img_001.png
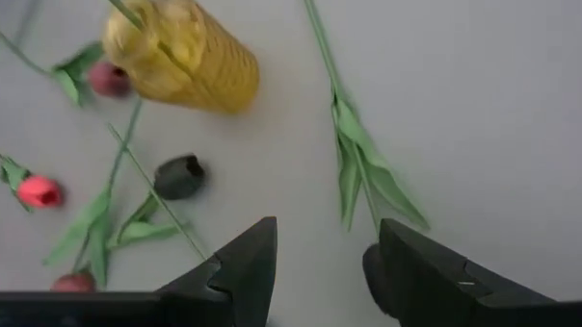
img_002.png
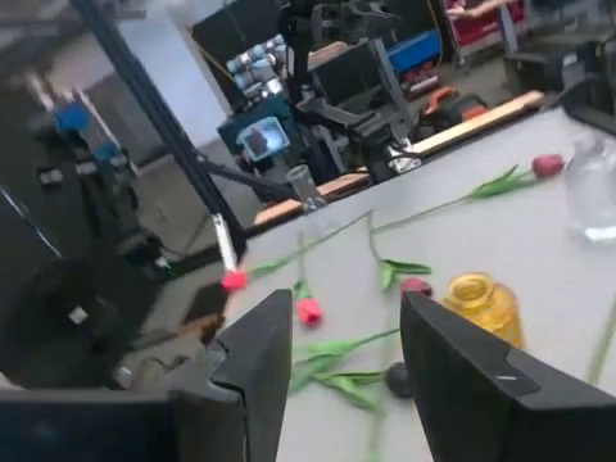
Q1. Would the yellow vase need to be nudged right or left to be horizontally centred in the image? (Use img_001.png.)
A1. Right

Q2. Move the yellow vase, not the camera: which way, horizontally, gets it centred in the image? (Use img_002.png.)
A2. Left

